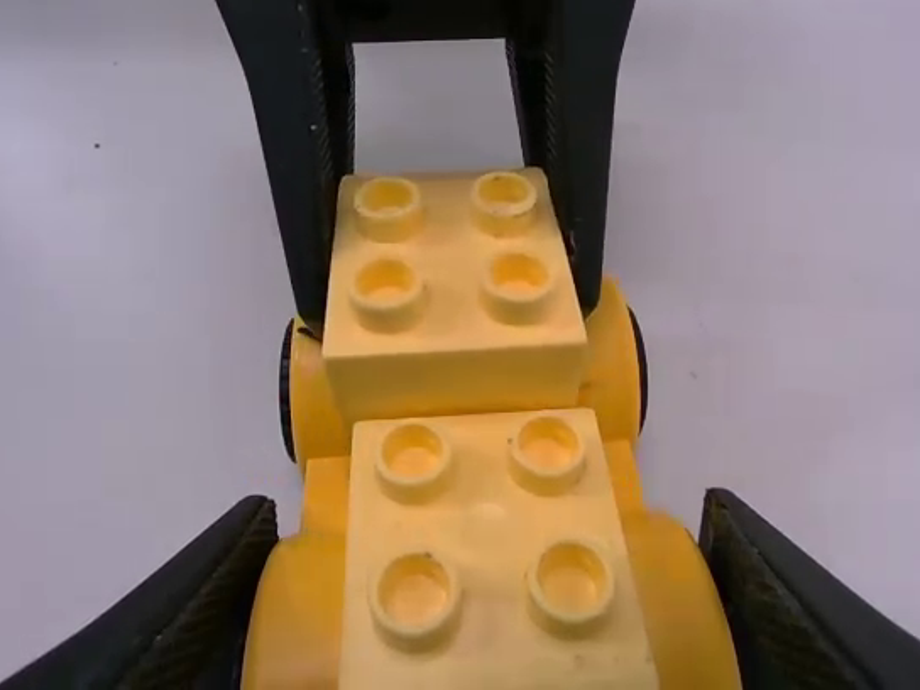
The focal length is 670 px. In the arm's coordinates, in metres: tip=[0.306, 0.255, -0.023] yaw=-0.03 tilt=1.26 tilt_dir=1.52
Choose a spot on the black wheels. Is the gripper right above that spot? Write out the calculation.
Black wheels: pixel (284, 386)
Where the gripper would land: (487, 535)
Offset right in the picture ≈ -0.033 m
Offset up in the picture ≈ 0.023 m
Picture right, in the arm's axes = (cos(yaw), sin(yaw)) = (cos(-0.03), sin(-0.03)) = (1.000, -0.030)
Picture up, in the arm's axes = (-sin(yaw), cos(yaw)) = (0.030, 1.000)
Move = offset right × picture right + offset up × picture up = -0.033 × (1.000, -0.030) + 0.023 × (0.030, 1.000) = (-0.032, 0.024) m
Target = tip + move = (0.306, 0.255) + (-0.032, 0.024) = (0.274, 0.279) m
Distance to move = √((-0.032)² + 0.024²) = 0.040 m
Lined up (within 0.02 m)? 0.040 ≥ 0.02, so no
